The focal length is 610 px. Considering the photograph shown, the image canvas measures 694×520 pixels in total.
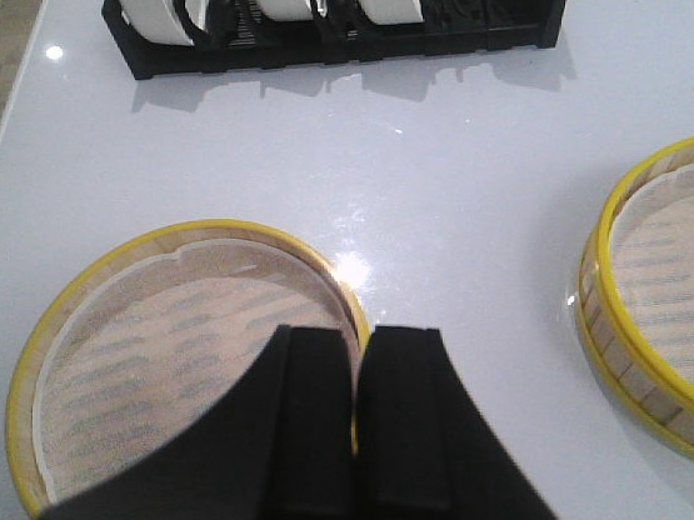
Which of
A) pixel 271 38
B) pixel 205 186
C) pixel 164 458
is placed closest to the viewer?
pixel 164 458

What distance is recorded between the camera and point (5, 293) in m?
0.488

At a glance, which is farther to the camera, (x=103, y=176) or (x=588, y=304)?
(x=103, y=176)

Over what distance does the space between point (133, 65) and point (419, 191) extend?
0.985 ft

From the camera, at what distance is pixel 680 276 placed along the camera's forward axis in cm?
40.5

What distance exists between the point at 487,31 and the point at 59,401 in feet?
1.499

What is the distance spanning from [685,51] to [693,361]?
0.313 metres

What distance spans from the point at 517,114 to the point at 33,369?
419mm

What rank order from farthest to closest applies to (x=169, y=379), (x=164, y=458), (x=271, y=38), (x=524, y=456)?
1. (x=271, y=38)
2. (x=169, y=379)
3. (x=524, y=456)
4. (x=164, y=458)

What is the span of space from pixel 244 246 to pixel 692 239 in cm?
31.0

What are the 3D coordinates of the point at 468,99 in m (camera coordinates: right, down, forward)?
(0.109, -0.144, 0.543)

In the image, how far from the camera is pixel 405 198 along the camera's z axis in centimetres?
49.8

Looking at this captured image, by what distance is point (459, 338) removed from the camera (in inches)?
17.05

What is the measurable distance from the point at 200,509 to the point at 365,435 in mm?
27

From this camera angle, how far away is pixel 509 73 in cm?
55.3

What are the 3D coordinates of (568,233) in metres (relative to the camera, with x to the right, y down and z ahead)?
(0.168, -0.021, 0.465)

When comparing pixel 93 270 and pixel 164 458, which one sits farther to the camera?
pixel 93 270

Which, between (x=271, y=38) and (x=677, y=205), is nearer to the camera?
(x=677, y=205)

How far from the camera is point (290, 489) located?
76 millimetres

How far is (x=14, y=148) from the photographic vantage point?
1.847ft

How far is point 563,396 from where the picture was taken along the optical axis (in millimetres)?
405

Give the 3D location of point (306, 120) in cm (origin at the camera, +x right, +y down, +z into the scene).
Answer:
(-3.6, -12.6, 54.9)

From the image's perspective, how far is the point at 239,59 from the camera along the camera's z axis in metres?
0.578
